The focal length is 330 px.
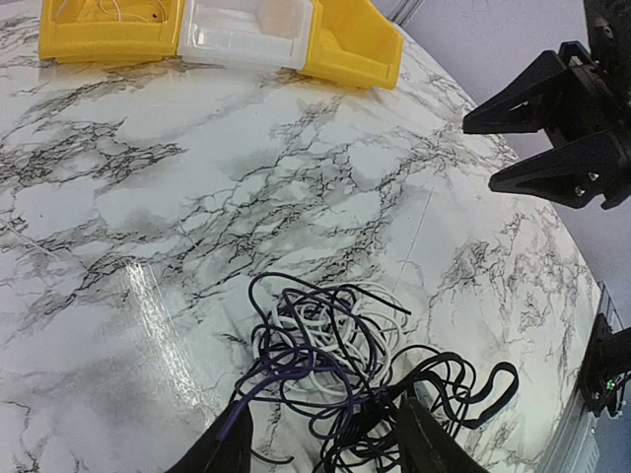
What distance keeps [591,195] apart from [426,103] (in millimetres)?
324

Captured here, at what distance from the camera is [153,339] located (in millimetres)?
154

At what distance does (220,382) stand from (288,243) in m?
0.10

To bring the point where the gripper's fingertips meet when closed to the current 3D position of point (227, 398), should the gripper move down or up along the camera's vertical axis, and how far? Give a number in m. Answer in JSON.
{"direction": "down", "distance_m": 0.028}

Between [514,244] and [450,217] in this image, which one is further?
[514,244]

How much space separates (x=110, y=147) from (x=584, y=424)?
55.6 centimetres

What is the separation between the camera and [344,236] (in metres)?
0.24

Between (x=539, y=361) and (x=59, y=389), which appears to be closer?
(x=59, y=389)

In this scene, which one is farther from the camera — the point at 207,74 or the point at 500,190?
the point at 207,74

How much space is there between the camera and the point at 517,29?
47.7cm

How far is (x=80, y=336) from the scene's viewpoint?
0.14m

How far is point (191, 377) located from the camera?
15.4 cm

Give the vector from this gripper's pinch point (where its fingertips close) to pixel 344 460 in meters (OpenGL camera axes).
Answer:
(0.012, -0.070, -0.068)

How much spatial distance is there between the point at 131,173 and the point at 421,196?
0.832 ft

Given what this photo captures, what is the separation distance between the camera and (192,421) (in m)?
0.14

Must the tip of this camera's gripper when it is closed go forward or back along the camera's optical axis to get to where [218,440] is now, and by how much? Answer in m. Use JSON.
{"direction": "back", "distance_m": 0.025}

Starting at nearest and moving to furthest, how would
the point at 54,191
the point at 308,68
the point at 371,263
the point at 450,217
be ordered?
the point at 54,191 < the point at 371,263 < the point at 308,68 < the point at 450,217

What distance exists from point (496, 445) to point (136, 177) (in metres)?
0.34

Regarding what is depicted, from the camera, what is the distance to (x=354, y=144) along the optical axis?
0.30m

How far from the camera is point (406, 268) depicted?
257 mm

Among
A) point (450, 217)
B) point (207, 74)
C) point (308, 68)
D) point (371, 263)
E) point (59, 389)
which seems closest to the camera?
point (59, 389)

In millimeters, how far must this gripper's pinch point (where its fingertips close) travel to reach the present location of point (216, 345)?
95

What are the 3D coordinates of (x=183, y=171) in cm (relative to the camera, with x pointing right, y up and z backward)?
(-9.4, 4.9, -21.1)

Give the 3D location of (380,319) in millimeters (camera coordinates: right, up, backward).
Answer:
(40, -53, -223)

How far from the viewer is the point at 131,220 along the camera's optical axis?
0.586 ft

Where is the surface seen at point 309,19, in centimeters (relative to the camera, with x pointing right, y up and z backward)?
(-1.2, 21.3, -26.8)

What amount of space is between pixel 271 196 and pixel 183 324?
110 millimetres
